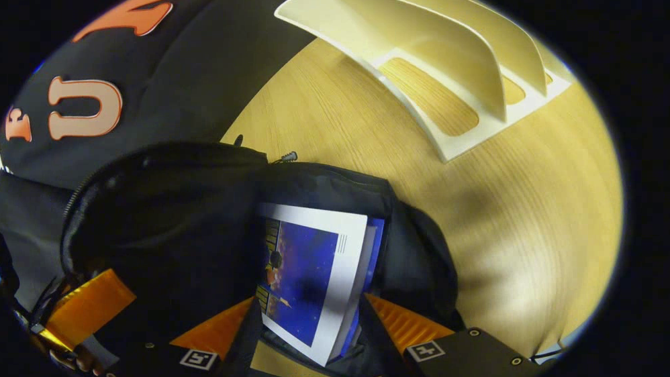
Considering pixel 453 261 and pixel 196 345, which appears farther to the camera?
pixel 453 261

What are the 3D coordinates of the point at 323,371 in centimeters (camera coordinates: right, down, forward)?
(-0.1, 28.0, 18.8)

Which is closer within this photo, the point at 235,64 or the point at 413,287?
the point at 413,287

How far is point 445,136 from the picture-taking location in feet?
0.622

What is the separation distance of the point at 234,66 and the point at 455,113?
517 millimetres

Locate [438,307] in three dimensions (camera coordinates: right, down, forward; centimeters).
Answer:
(8.8, 10.1, 13.1)

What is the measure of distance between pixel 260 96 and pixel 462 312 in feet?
2.133

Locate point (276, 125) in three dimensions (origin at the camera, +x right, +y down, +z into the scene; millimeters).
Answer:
(-115, -149, 413)

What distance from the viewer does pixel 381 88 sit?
0.258 metres

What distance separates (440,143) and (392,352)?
19.9cm

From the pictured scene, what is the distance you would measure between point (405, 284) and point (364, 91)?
0.273 meters

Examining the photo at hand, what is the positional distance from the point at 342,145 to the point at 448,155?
0.460ft

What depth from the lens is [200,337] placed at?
2.53 inches

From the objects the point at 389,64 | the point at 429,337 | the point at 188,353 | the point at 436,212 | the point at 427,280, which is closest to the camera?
the point at 188,353

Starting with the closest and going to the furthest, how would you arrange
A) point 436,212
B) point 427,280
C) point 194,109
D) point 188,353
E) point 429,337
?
point 188,353
point 429,337
point 427,280
point 436,212
point 194,109

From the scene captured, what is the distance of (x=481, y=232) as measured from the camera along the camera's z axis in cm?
14.9

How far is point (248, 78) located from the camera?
0.482 m

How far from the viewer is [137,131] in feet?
1.378

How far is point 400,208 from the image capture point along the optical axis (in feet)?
0.589

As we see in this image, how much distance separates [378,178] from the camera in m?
0.220

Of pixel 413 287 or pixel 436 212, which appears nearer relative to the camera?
pixel 413 287

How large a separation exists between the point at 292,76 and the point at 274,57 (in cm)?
11.4

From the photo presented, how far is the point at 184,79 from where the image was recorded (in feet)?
1.236
